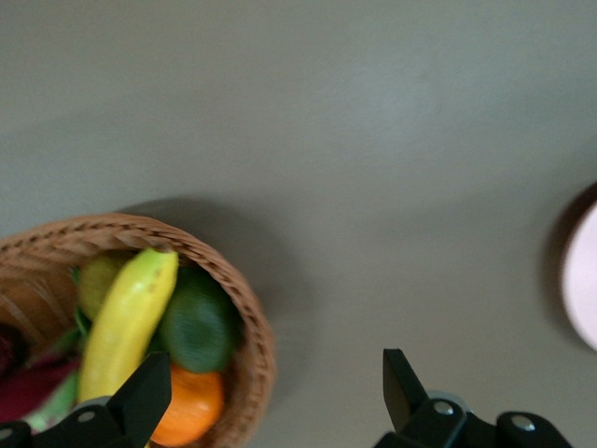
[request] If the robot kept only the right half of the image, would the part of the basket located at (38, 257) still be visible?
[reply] no
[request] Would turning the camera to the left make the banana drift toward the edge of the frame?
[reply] no
